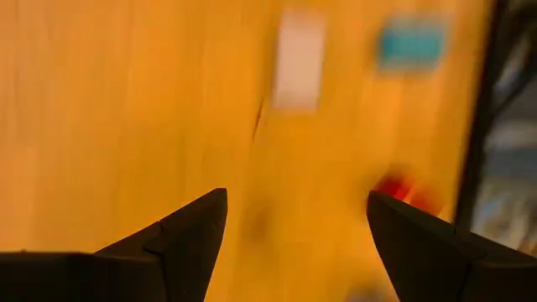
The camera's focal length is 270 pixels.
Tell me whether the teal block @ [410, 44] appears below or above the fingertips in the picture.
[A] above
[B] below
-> [A] above
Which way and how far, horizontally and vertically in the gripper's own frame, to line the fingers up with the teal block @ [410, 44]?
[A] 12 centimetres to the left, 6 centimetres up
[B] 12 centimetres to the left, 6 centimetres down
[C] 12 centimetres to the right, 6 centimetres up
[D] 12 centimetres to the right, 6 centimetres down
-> [C] 12 centimetres to the right, 6 centimetres up
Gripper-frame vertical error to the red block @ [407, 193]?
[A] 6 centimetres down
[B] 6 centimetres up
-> [A] 6 centimetres down
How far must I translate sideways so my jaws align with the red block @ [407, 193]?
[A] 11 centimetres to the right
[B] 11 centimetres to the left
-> [A] 11 centimetres to the right
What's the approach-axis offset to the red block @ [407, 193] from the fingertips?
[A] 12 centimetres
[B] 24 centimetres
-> [A] 12 centimetres
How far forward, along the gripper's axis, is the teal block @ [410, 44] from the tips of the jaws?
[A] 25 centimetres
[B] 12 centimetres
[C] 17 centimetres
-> [C] 17 centimetres
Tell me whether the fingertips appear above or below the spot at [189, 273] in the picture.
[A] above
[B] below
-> [A] above
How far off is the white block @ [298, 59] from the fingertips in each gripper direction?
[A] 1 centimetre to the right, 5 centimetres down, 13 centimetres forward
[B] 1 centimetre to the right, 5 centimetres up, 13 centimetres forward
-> [B] 1 centimetre to the right, 5 centimetres up, 13 centimetres forward
